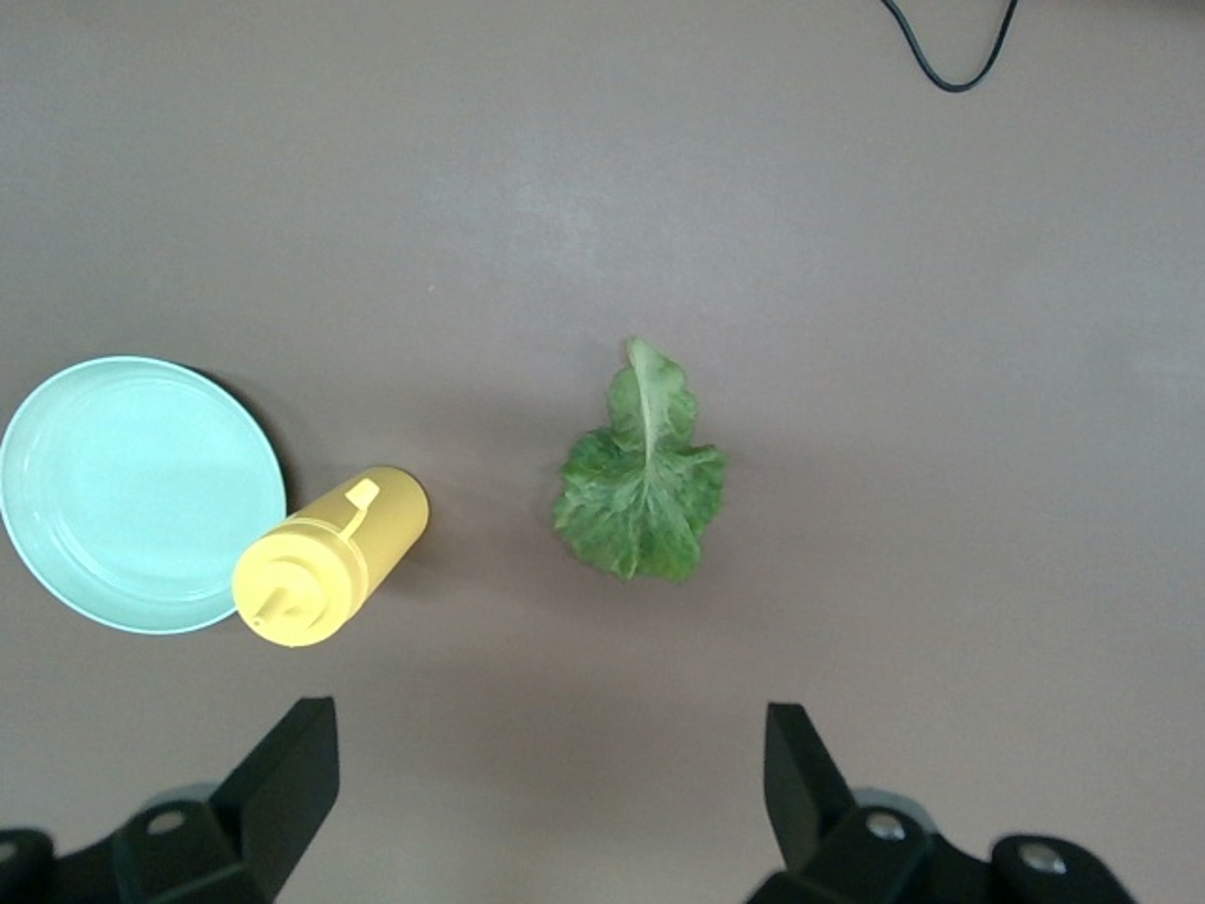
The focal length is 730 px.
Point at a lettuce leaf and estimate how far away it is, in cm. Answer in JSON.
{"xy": [641, 486], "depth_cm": 51.0}
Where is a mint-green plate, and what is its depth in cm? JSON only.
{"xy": [117, 481], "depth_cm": 51.6}
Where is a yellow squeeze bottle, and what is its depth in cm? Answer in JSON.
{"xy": [326, 560], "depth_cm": 36.5}
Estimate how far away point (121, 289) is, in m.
0.499
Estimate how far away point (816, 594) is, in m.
0.542
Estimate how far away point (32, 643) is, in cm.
54.8
